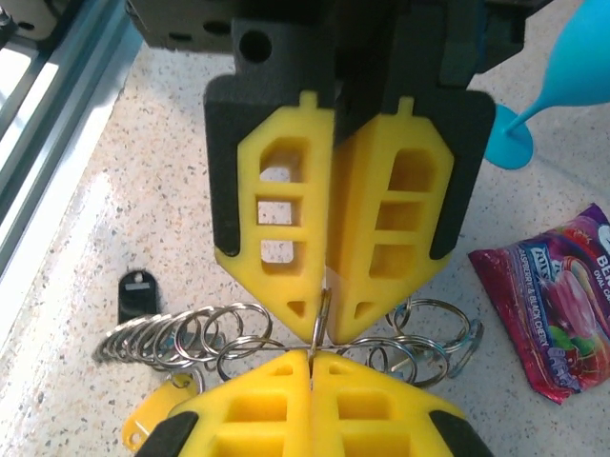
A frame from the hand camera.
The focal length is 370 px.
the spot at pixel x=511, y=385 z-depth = 11.2 inches
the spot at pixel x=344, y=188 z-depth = 3.7 inches
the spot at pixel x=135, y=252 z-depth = 9.7 inches
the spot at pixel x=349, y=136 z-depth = 3.8 inches
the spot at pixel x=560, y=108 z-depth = 15.9 inches
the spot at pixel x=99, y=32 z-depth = 11.9 inches
